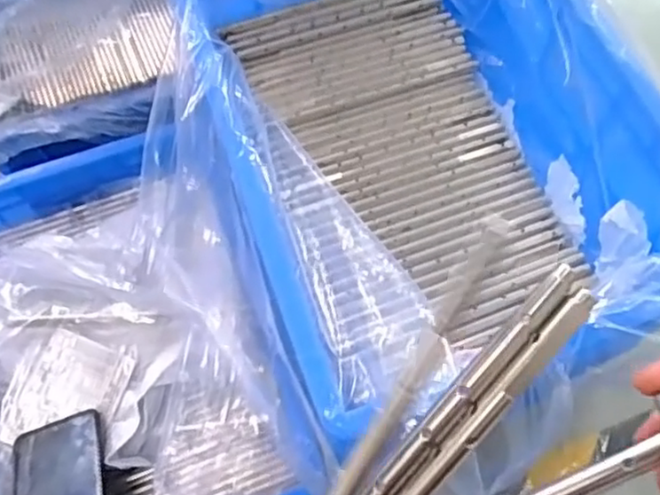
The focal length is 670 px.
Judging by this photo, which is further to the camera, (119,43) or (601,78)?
(119,43)

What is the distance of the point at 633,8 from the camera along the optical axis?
2.955 feet

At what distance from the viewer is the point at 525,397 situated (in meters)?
0.401

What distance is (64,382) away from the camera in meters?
0.674

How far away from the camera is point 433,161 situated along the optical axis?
0.561 metres

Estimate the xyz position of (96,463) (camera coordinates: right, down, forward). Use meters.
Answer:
(-0.204, 0.188, 0.623)

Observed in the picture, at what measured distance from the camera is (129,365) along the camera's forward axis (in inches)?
26.28

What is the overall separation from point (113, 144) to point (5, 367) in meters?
0.253

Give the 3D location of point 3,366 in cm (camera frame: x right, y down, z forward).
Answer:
(-31.0, 11.2, 67.6)

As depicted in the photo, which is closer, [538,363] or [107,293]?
[538,363]

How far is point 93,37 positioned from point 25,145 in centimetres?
13.9

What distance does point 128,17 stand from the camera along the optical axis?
700 mm

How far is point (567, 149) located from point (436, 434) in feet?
1.299

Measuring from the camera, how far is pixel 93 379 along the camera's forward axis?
26.28 inches

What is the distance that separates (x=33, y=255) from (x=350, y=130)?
1.130ft

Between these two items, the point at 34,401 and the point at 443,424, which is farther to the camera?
the point at 34,401

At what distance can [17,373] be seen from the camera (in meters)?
0.669

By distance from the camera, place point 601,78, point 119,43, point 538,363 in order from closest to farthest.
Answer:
point 538,363, point 601,78, point 119,43

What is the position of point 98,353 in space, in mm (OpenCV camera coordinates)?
(-222, 101, 675)

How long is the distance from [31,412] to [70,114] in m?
0.305

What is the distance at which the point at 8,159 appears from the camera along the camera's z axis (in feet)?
2.445

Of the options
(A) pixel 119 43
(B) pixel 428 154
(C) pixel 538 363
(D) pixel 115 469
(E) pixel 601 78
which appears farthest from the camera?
(A) pixel 119 43

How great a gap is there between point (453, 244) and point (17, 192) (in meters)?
0.482
